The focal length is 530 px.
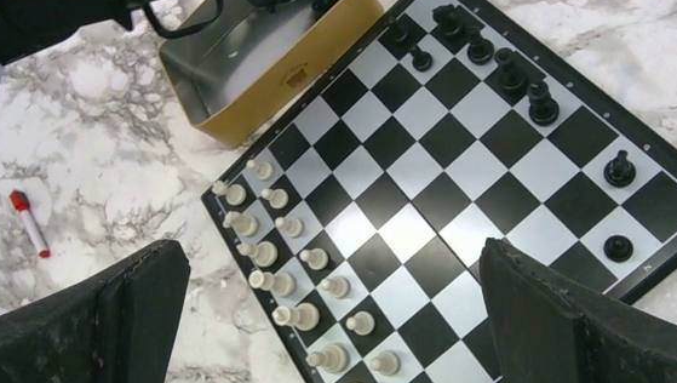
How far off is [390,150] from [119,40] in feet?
1.314

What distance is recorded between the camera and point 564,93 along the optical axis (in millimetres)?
345

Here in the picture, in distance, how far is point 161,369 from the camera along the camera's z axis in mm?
131

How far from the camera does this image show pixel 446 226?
1.180 ft

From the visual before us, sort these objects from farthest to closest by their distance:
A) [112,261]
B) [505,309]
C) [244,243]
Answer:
[112,261]
[244,243]
[505,309]

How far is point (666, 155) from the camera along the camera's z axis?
308mm

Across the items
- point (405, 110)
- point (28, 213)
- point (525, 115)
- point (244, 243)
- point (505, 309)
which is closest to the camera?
point (505, 309)

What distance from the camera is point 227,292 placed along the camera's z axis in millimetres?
451

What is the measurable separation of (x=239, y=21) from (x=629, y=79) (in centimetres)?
35.4

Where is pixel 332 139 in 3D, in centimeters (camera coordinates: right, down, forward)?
(-0.5, -4.1, 42.1)

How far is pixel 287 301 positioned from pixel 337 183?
97mm

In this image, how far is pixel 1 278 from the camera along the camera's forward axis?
0.602 m

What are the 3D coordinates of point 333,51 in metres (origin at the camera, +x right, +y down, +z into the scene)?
(-0.004, -0.119, 0.447)

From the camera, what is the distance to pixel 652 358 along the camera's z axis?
6.4 centimetres

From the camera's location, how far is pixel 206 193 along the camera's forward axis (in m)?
0.470

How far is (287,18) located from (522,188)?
28.1 centimetres

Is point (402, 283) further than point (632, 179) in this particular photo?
Yes

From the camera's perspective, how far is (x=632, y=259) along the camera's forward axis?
11.92 inches

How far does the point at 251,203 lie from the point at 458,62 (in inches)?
7.92

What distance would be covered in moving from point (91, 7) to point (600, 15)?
1.113 feet

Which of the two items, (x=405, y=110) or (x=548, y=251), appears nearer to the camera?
(x=548, y=251)

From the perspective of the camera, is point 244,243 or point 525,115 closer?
point 525,115

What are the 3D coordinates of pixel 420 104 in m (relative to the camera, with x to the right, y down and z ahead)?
(0.062, -0.065, 0.393)
